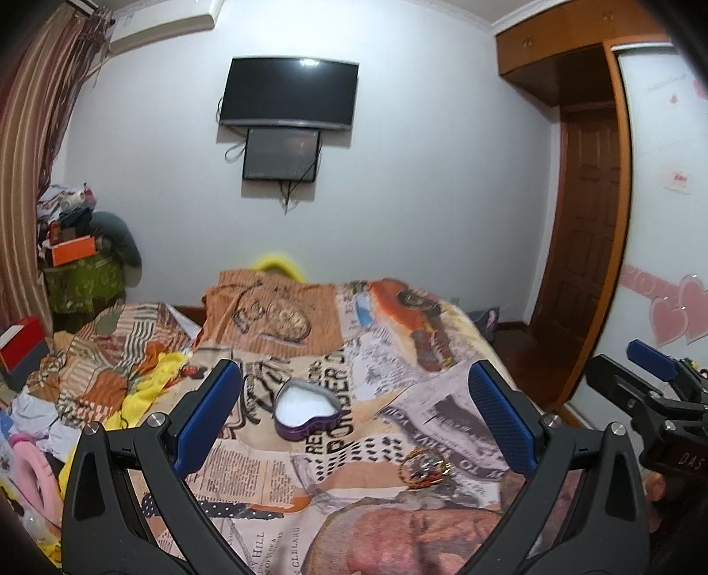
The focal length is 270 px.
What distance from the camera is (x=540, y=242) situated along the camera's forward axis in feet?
6.203

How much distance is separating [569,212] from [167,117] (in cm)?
284.9

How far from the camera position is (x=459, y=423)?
13.60 inches

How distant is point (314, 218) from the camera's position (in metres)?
1.489

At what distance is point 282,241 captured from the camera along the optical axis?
58.77 inches

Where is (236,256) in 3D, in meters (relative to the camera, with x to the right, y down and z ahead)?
(-0.682, -0.167, 1.459)

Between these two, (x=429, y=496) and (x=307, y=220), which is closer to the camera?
(x=429, y=496)

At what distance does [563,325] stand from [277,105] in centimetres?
240.7

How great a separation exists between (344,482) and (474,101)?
206.8 cm

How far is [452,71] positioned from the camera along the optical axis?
1.323 metres

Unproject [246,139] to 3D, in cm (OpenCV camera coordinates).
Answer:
(-57.6, -77.0, 121.3)

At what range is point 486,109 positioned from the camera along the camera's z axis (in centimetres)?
145.5

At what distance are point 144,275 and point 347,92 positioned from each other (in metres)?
1.633

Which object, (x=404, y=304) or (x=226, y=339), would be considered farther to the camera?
(x=404, y=304)

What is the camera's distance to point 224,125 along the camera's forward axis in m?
1.200

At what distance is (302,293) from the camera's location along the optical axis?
864mm

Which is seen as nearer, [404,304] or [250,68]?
[404,304]
